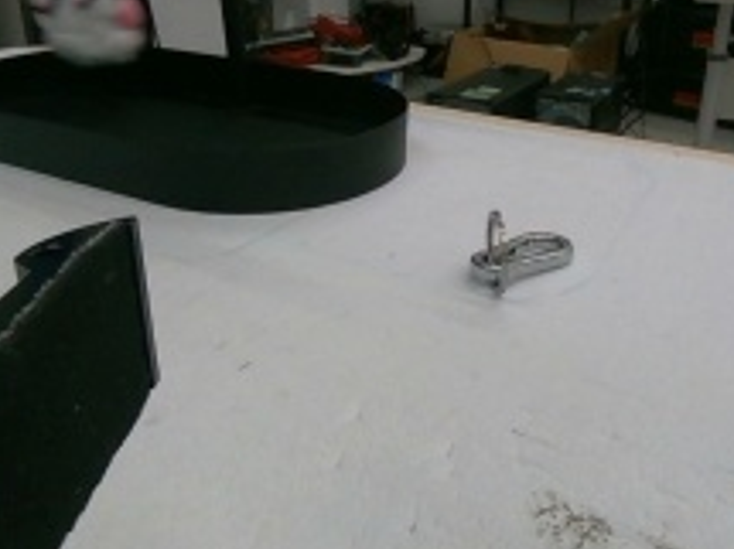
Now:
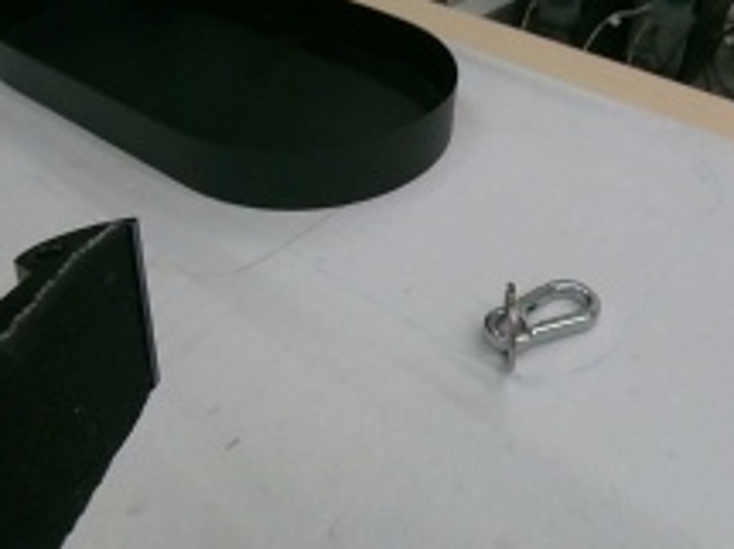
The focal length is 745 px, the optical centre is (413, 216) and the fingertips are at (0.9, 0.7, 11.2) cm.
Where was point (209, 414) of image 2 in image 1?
[217, 348]
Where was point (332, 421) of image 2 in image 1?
[341, 342]
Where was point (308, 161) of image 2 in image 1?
[283, 160]
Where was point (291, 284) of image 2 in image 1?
[279, 259]
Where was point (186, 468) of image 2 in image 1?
[201, 386]
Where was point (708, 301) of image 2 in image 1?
[667, 241]
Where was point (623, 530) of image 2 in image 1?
[638, 387]
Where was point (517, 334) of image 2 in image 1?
[504, 264]
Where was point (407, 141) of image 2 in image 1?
[371, 147]
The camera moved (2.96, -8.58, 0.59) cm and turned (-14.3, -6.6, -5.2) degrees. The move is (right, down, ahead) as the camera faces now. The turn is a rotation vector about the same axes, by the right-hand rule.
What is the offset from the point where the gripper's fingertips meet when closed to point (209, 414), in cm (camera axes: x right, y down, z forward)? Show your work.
Match in image 1: (217, 348)
Lens distortion: small
Corrected for the turn = (217, 348) rotated by (14.3, 6.6, 5.2) degrees = (306, 146)
Shift in y = 146 − 414 = -268 px
Pixels from centre = 146 − 216 = -70 px
Depth = (focal length × move down − pixels from centre × move ahead) ÷ shift = (745 × (-8.58) − (-70) × 0.59) ÷ (-268) = (-6392.1 − (-41.3)) ÷ (-268) = -6350.8 ÷ (-268) = 23.7 cm
Right of the camera = (x − centre x) × depth ÷ focal length = (209 − 413) × 23.7 ÷ 745 = -6.5 cm
Down from the camera = (y − centre y) × depth ÷ focal length = (414 − 216) × 23.7 ÷ 745 = 6.3 cm
From the fingertips = (right, down, depth) − fingertips = (-6.5, 6.3, 23.7) − (0.9, 0.7, 11.2) = (-7.4, 5.6, 12.5) cm
Is that point where the fingertips would close? no
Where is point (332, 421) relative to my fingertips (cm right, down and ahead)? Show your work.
Match in image 1: (341, 342)
Lens distortion: small
Corrected for the turn = (341, 342) rotated by (14.3, 6.6, 5.2) degrees = (425, 152)
Shift in y = 152 − 421 = -269 px
Pixels from centre = 152 − 216 = -64 px
Depth = (focal length × move down − pixels from centre × move ahead) ÷ shift = (745 × (-8.58) − (-64) × 0.59) ÷ (-269) = (-6392.1 − (-37.76)) ÷ (-269) = -6354.34 ÷ (-269) = 23.6 cm
Right of the camera = (x − centre x) × depth ÷ focal length = (332 − 413) × 23.6 ÷ 745 = -2.6 cm
Down from the camera = (y − centre y) × depth ÷ focal length = (421 − 216) × 23.6 ÷ 745 = 6.5 cm
From the fingertips = (right, down, depth) − fingertips = (-2.6, 6.5, 23.6) − (0.9, 0.7, 11.2) = (-3.5, 5.8, 12.4) cm
Is that point where the fingertips would close? no
